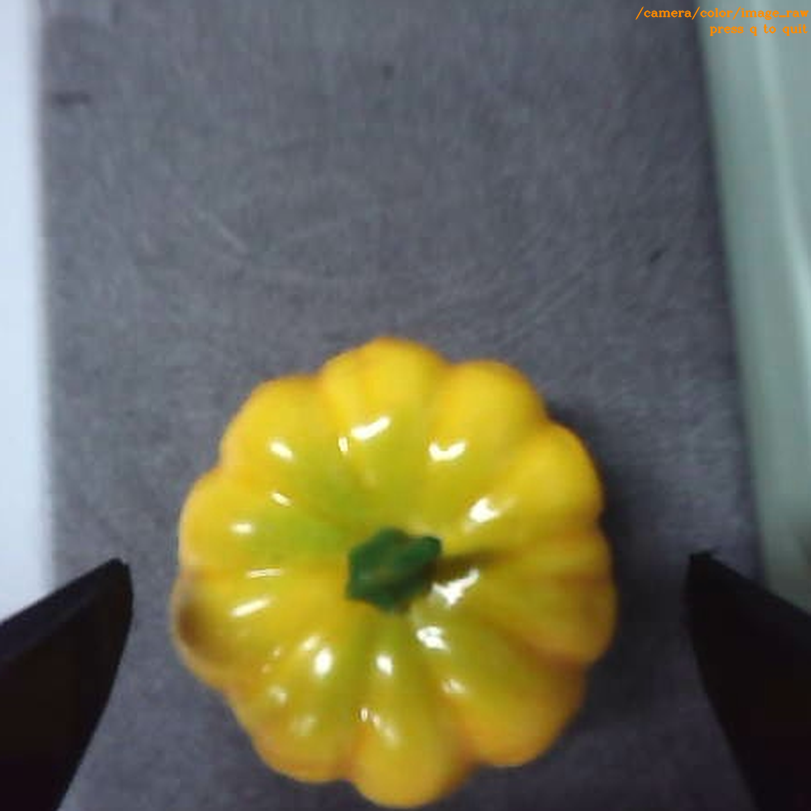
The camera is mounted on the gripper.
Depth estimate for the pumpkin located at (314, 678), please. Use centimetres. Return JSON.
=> {"answer_cm": 11.8}
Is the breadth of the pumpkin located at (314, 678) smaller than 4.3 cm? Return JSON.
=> {"answer": false}
